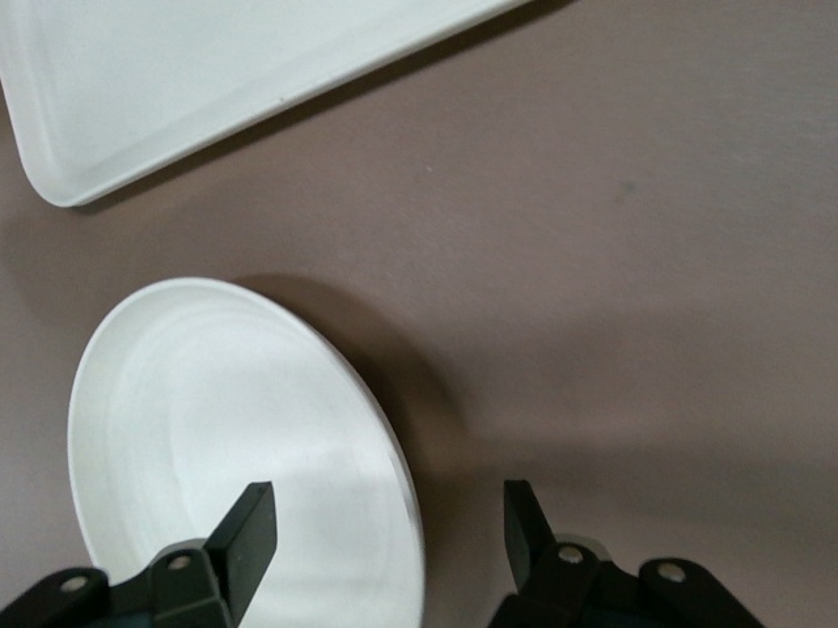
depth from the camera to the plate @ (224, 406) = 218 mm
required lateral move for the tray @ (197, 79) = left
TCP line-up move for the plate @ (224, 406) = left 74 mm; up 14 mm
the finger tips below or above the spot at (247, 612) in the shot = above
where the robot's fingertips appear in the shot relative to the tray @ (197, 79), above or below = below
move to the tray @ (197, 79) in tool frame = left 81 mm; up 151 mm; forward 62 mm
